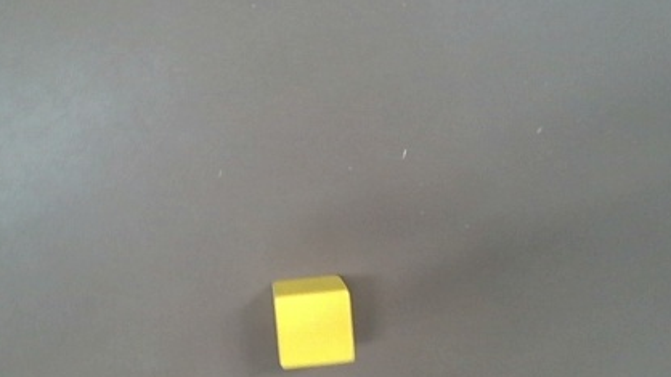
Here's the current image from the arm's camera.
Question: What's the z-distance of the block from the camera?
Answer: In camera coordinates, the block has a depth of 40.7 cm.

Question: would the block be more than 2 cm across
True or false?
Answer: true

